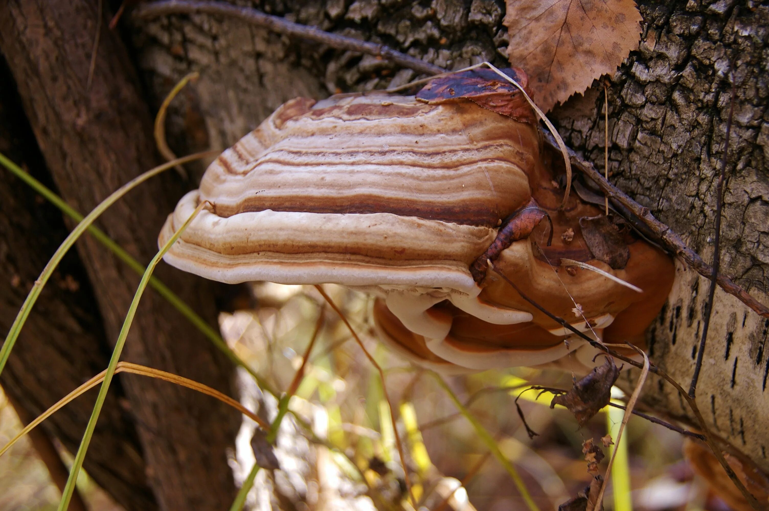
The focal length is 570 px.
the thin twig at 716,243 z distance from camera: 16.7 cm.
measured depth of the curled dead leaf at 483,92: 18.3 cm.
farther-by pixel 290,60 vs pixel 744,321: 6.3 cm.
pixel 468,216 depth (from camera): 16.5 cm.
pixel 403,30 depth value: 22.6 cm.
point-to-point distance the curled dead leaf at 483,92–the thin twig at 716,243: 8.4 cm.
